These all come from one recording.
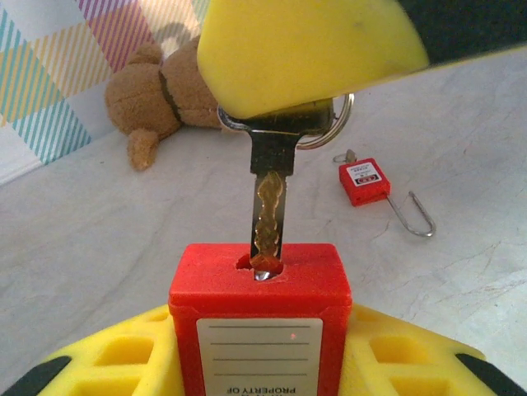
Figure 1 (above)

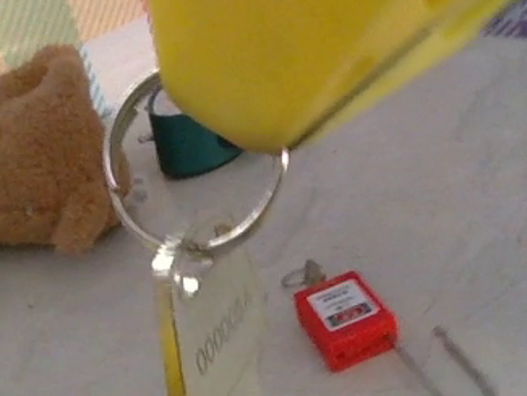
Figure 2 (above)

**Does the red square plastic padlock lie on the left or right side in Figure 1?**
right

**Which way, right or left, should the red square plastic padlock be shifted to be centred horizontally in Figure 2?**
left

